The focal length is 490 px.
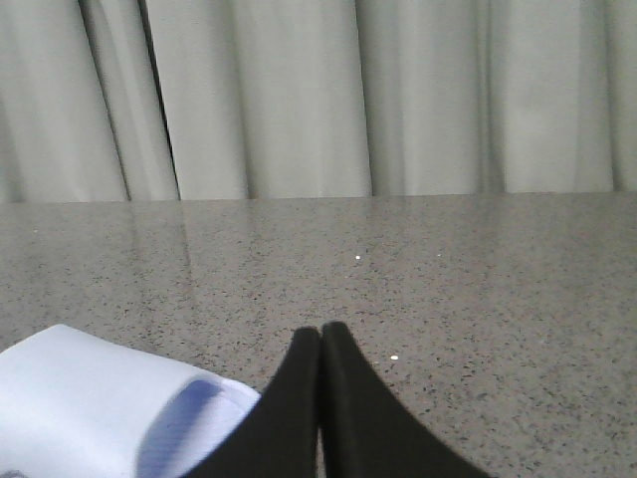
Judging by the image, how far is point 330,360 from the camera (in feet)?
0.31

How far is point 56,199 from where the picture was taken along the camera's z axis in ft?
2.31

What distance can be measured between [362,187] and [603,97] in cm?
29.4

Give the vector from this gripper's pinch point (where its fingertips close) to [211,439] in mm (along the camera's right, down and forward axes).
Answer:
(-51, 64, 106)

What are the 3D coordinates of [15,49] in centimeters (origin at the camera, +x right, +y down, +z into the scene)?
(-40.4, -23.6, 64.6)

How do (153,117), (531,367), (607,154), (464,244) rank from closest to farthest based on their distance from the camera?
(531,367) < (464,244) < (607,154) < (153,117)

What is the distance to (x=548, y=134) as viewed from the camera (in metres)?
0.58

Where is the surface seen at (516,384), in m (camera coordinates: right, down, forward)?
(0.104, 0.084, 0.264)

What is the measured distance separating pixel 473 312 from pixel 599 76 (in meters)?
0.38

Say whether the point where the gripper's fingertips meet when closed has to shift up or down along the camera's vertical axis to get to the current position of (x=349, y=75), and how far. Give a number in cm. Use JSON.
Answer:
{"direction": "up", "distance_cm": 21.6}

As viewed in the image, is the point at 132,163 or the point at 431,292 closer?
the point at 431,292

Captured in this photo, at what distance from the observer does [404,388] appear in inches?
10.50

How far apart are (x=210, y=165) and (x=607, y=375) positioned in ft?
1.67

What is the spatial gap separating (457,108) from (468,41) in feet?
0.24

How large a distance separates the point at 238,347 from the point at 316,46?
0.40m

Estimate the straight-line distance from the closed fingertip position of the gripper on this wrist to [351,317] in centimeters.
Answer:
22.9

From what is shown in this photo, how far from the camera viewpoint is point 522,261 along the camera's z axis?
0.41m

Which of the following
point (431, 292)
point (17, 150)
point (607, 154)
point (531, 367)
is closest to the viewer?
point (531, 367)

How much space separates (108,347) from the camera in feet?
0.79

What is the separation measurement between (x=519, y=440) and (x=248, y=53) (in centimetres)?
54.0

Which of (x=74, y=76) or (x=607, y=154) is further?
(x=74, y=76)

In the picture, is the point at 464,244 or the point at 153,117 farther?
the point at 153,117

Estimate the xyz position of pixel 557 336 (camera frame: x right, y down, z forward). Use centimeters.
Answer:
(14.7, 6.7, 30.6)

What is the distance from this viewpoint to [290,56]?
0.61m

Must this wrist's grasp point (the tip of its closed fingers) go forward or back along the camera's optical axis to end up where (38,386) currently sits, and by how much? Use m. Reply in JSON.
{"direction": "forward", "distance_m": 0.087}

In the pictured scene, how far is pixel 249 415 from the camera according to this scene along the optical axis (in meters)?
0.08

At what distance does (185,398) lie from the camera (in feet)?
0.73
